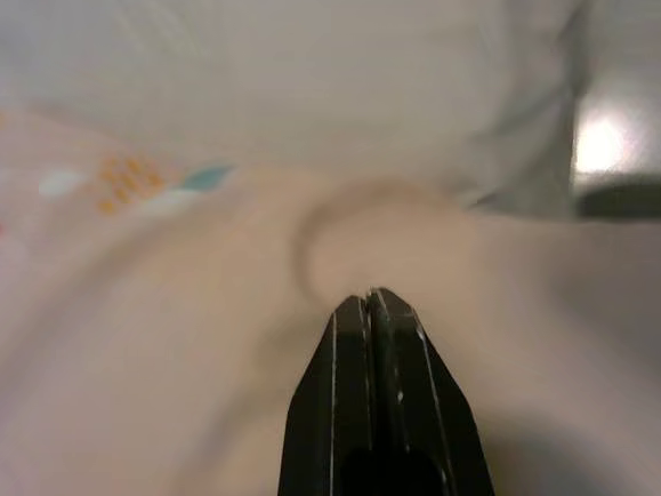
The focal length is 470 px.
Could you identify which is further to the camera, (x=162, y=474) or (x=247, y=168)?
(x=247, y=168)

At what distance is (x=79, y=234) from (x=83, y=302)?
25 millimetres

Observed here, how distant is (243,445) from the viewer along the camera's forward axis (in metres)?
0.09

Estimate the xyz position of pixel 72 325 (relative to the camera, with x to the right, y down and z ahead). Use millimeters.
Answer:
(-63, 19, 113)

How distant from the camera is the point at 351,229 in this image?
12.5 centimetres

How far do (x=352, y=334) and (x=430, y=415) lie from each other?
20 mm

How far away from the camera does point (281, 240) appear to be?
123 millimetres

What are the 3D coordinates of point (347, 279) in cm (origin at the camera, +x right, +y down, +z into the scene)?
(0.4, 0.8, 11.4)

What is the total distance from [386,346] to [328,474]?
2.5 centimetres

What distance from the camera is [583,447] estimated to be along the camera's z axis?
0.08 m

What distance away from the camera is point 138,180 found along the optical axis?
15.1 cm

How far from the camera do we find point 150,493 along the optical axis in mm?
88

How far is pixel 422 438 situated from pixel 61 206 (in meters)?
0.13

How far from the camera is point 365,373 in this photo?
7.5cm

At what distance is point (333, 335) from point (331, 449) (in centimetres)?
2.2

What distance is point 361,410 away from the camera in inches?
2.72

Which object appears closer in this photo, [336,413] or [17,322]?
[336,413]

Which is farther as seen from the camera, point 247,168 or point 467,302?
point 247,168

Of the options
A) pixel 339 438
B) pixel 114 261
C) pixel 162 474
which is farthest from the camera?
pixel 114 261

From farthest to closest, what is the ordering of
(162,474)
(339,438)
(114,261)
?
(114,261) → (162,474) → (339,438)

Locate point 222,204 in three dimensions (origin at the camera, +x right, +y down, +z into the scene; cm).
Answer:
(-3.1, -1.2, 13.2)

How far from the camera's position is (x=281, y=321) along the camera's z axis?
4.23 inches
